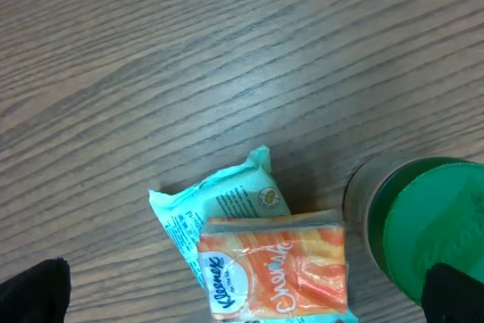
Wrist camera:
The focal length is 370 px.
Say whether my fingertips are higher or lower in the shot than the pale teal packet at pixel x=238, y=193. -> lower
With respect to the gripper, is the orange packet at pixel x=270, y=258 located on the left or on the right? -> right
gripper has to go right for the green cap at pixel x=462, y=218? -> yes
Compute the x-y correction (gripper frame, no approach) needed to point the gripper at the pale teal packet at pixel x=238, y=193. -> left 0.7 cm / down 4.0 cm
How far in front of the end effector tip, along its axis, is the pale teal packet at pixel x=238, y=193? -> 10.5 cm
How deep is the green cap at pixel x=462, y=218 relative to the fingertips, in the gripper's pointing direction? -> 5.2 cm
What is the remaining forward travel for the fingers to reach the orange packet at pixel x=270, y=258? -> 6.5 cm
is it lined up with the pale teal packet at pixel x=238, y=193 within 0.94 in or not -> no
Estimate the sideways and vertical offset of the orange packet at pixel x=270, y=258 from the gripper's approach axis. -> right 1.0 cm / down 5.1 cm
